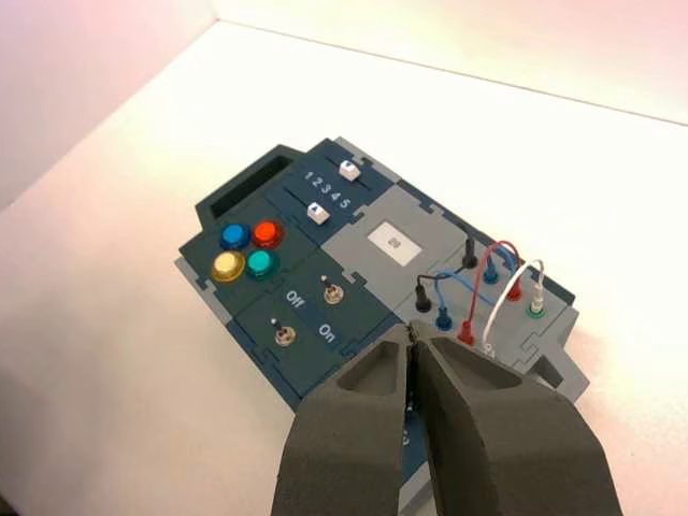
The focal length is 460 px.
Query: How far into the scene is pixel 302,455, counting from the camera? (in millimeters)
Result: 71 millimeters
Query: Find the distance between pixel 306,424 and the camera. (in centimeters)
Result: 7.6 centimeters
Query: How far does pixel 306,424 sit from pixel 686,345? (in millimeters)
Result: 440 millimeters
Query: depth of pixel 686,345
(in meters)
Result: 0.381 meters
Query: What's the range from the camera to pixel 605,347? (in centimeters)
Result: 39.7 centimeters
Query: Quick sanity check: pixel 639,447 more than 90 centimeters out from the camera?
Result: No
